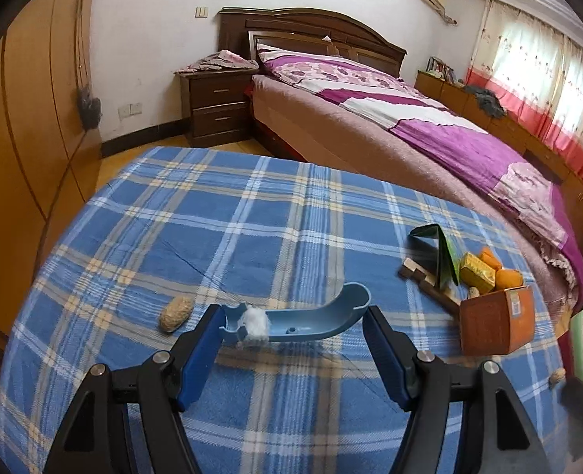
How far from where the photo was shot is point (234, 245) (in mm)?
181

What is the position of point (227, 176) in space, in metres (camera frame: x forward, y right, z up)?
(0.245, -0.068, 0.065)

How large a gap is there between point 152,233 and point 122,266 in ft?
0.128

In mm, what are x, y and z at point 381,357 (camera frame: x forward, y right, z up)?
(85, 37, -49)

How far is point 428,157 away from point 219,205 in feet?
2.386

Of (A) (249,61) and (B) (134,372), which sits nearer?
(B) (134,372)

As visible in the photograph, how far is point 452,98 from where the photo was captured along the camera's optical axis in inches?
83.96

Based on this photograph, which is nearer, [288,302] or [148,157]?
[288,302]

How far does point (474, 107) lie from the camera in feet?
6.334

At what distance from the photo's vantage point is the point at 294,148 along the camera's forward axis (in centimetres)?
117.5

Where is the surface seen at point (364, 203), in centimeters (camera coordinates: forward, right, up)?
(24.5, 7.7, 3.6)

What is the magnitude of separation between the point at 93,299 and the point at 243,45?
1.848m

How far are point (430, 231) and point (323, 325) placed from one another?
0.143 meters

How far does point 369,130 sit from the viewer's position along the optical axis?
787mm

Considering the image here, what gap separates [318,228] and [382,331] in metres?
0.126

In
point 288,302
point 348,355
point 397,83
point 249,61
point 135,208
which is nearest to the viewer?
point 348,355

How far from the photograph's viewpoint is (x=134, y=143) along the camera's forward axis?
139.1 centimetres

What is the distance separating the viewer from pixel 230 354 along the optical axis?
12.4 cm

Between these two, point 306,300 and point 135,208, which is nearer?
point 306,300

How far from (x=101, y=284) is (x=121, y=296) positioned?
24mm

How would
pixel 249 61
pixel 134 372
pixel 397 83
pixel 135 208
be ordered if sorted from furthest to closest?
pixel 397 83 → pixel 249 61 → pixel 135 208 → pixel 134 372

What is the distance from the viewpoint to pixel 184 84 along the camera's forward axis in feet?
3.857

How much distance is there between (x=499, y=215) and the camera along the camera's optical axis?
0.502m
